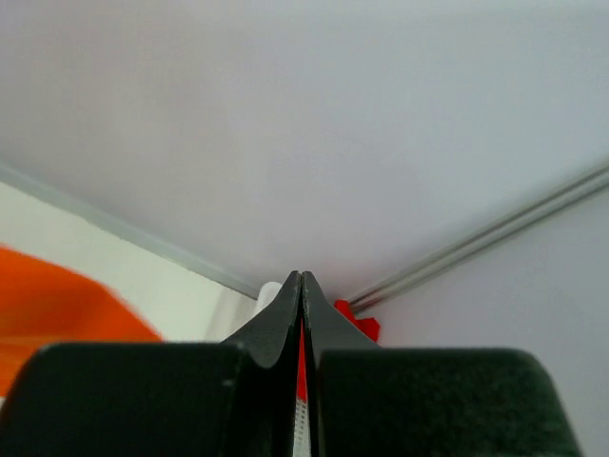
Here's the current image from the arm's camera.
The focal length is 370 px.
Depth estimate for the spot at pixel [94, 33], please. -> about 42.2 cm
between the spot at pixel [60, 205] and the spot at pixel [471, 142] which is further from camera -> the spot at pixel [60, 205]
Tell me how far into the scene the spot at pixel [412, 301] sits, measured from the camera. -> about 72.5 cm
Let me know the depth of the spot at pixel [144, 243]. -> about 66.7 cm
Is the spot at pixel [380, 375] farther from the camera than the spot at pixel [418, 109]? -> no
